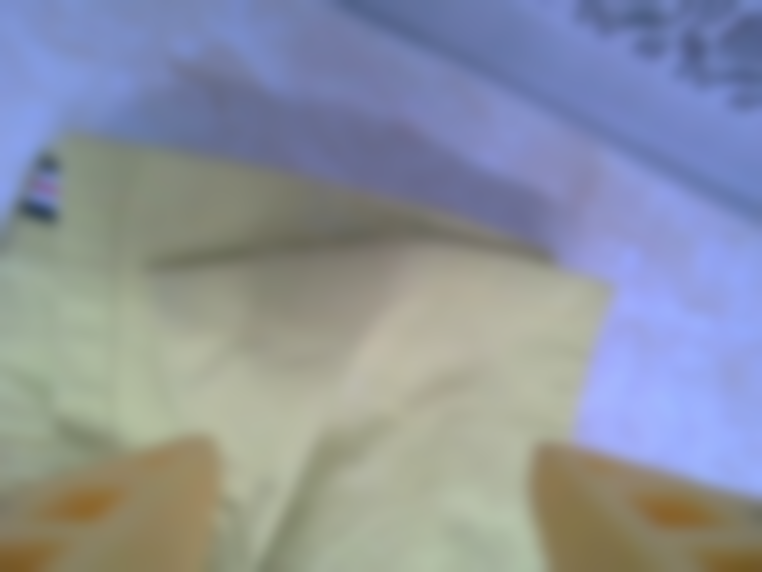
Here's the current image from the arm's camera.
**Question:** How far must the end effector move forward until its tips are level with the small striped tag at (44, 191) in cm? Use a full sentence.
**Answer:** The small striped tag at (44, 191) lies ahead of the gripper tips, along the gripper axis, by 8.7 centimetres.

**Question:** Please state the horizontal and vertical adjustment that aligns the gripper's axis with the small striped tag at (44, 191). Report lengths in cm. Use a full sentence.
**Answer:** You point straight at the small striped tag at (44, 191) after moving 11.4 centimetres to the left and 3.3 centimetres up.

